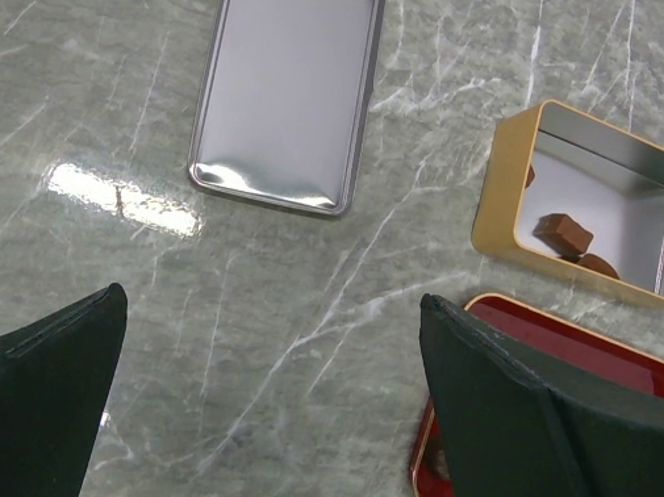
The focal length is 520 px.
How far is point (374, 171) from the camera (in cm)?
38.8
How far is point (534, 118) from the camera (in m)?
0.373
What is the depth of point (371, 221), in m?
0.385
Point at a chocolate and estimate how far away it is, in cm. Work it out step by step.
Pixel: (560, 232)
Endpoints: (542, 218), (586, 251)
Size in pixels = √((586 − 542)² + (251 − 218)²) = 55 px
Physical size ≈ 4.3 cm
Depth = focal length × physical size ÷ size in pixels = 520 × 4.3 ÷ 55 = 40.7 cm
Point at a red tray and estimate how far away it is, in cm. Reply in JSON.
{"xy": [610, 359], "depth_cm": 43.0}
